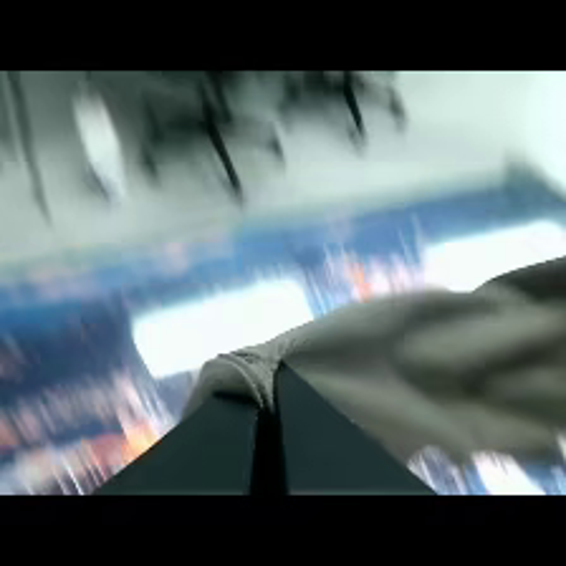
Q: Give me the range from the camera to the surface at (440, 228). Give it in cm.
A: Somewhere near 112.6 centimetres.
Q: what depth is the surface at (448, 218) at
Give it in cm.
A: It's about 115.1 centimetres away.
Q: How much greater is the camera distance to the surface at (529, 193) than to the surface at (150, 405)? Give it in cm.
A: I'd say 44.5 centimetres.
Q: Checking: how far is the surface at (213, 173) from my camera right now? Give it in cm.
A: The surface at (213, 173) sits about 120.5 centimetres away.
